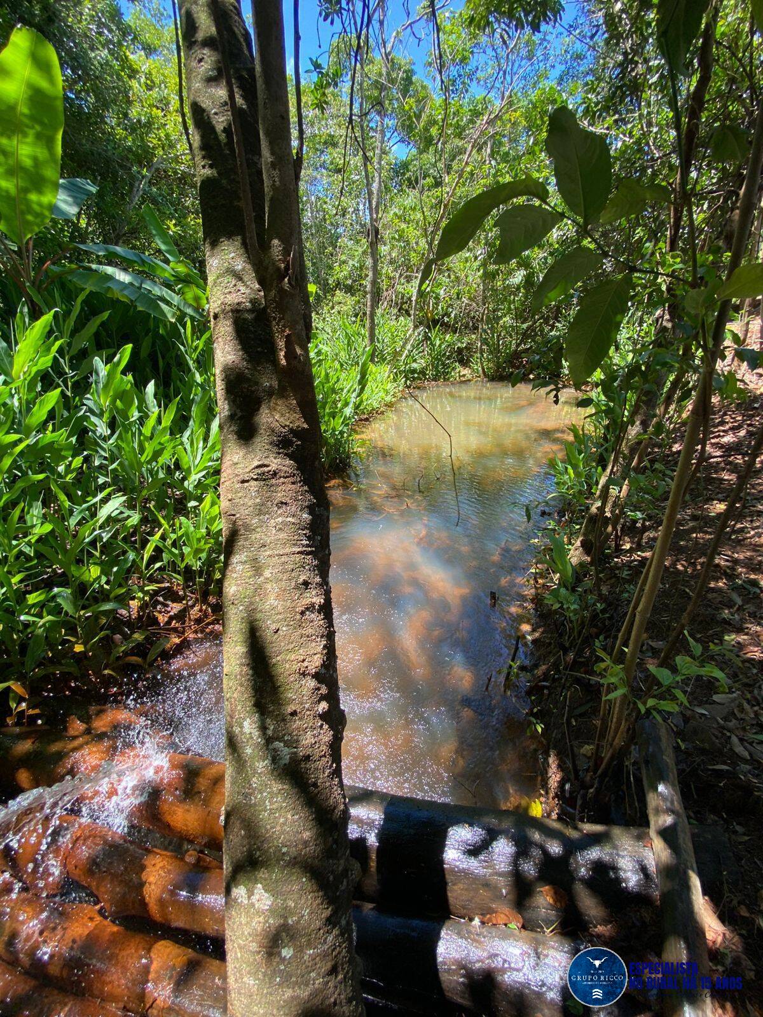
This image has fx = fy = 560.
What's the distance to the wooden log in water at <503, 862> from the camera position?
(A) 150 centimetres
(B) 81 centimetres
A

Tell me the distance from the camera to pixel <250, 641>.
(A) 62 centimetres
(B) 113 centimetres
(C) 205 centimetres
B

Distance of pixel <751, 798> from camera < 80 centimetres?
(A) Yes
(B) No
B

What depth would a depth sensor at the camera report for pixel <272, 492>?
(A) 213 centimetres
(B) 66 centimetres
(C) 118 centimetres
C

depth from camera for pixel <213, 110>
(A) 218 centimetres
(B) 128 centimetres
B

